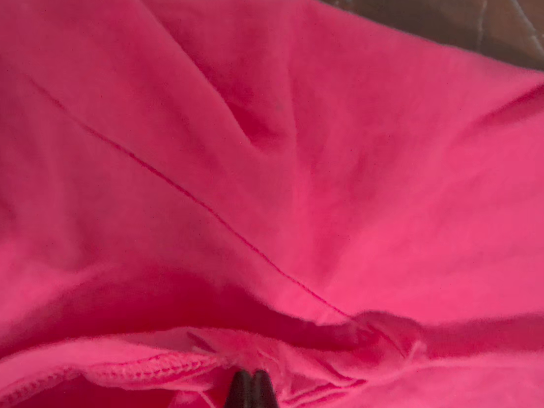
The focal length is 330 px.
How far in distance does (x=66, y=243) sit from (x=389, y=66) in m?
0.106

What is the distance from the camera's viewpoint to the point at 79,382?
0.113 metres

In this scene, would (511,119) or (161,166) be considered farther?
(511,119)

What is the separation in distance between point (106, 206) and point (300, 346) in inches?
3.27

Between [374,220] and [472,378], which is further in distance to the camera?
[472,378]

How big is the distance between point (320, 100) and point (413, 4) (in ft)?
0.141

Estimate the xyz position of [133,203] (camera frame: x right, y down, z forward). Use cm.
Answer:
(-4.1, 0.0, 9.4)

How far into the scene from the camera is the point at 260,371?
91mm

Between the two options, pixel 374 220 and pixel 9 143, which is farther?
pixel 374 220

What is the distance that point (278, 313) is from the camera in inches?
4.70

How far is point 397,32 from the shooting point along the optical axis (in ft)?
0.322

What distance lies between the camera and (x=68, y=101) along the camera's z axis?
0.081 m

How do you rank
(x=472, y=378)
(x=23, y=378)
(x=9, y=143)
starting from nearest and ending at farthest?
(x=9, y=143) → (x=23, y=378) → (x=472, y=378)

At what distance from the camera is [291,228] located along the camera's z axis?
0.350 feet

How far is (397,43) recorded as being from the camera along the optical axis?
0.098 m

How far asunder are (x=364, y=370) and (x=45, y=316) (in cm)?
11.2

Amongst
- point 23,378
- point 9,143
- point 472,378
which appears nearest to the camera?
point 9,143

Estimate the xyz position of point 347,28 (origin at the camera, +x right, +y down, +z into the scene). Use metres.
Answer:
(0.021, -0.046, 0.095)

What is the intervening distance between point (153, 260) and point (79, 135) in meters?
0.040

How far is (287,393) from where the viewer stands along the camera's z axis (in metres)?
0.129

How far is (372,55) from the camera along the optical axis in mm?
98

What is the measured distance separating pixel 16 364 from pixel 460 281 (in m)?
0.155

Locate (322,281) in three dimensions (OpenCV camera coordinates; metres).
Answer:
(0.017, 0.025, 0.116)
